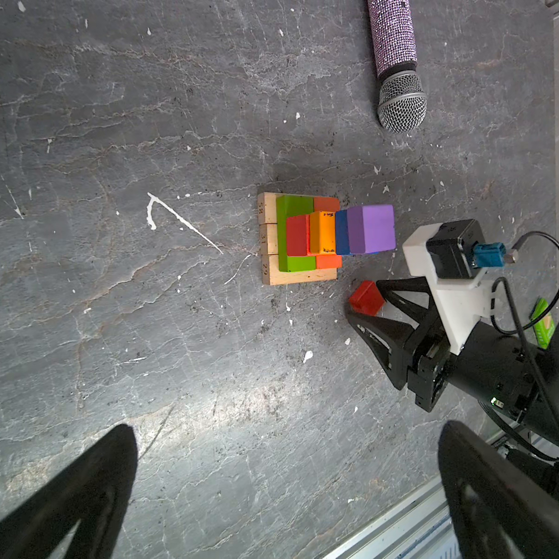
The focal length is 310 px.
Input: Does the purple cube at (371, 220) have to move farther from or closer to the camera to get to the glittery handle? Return JSON.
Output: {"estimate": "farther"}
Input: To get to the glittery handle, what vertical direction in the photo does the purple cube at (371, 220) need to move in? Return JSON.
Output: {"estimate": "up"}
Input: In terms of width, is the purple cube at (371, 220) smaller than 7 cm? Return JSON.
Output: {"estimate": true}
Input: Should the glittery handle be moved right or left so that it lands in the horizontal middle of the photo? Return JSON.
Output: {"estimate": "left"}
